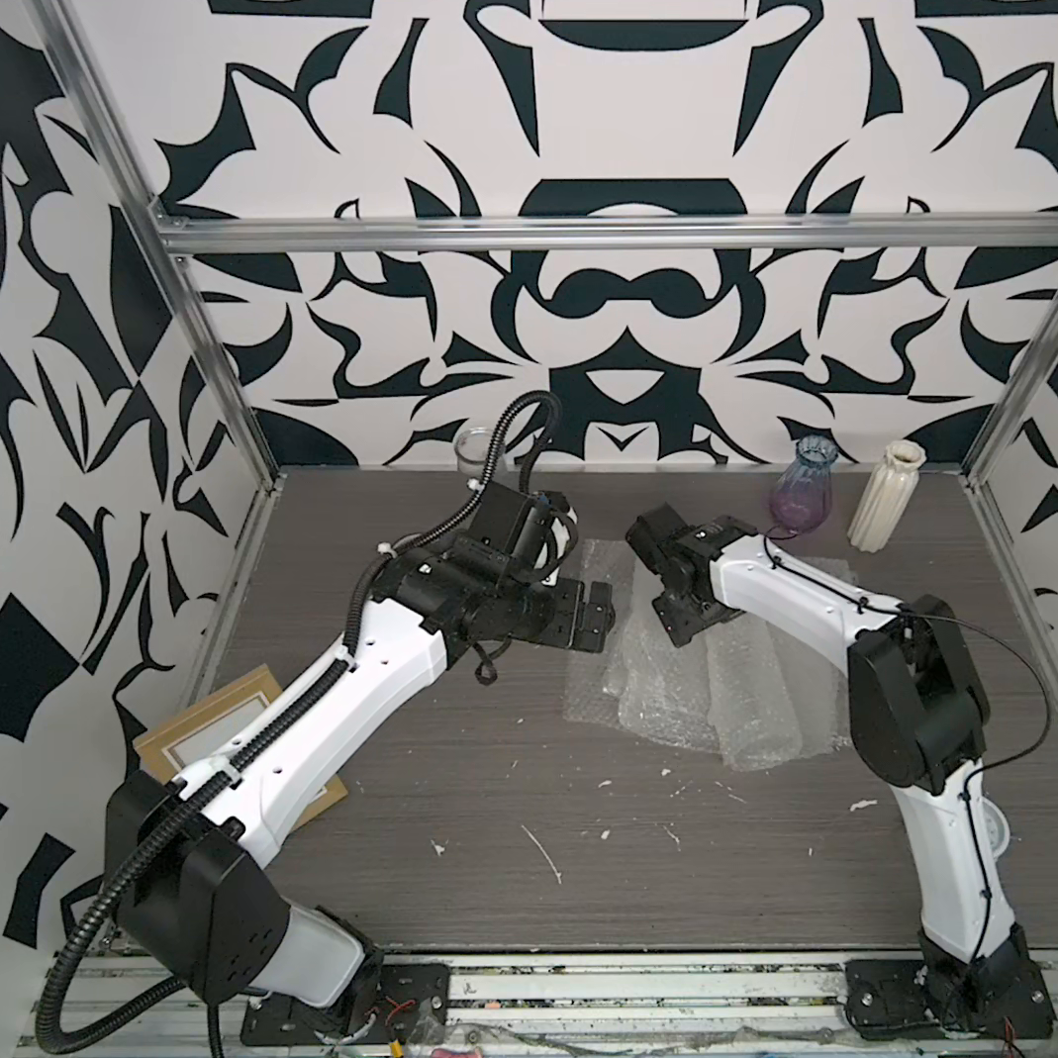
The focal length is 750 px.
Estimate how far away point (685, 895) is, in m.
0.827
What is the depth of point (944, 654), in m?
0.574
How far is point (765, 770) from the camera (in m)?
0.909
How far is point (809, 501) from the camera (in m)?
1.083
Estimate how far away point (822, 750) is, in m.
0.889
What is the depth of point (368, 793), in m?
0.891
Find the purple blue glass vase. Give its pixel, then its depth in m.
(806, 487), 1.073 m
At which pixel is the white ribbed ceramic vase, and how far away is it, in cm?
(892, 487), 101.8 cm
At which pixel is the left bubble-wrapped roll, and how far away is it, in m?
(746, 716), 0.865 m
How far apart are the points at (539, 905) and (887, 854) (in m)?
0.396
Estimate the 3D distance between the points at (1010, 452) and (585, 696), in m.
0.796
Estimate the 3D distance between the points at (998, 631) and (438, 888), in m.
0.637
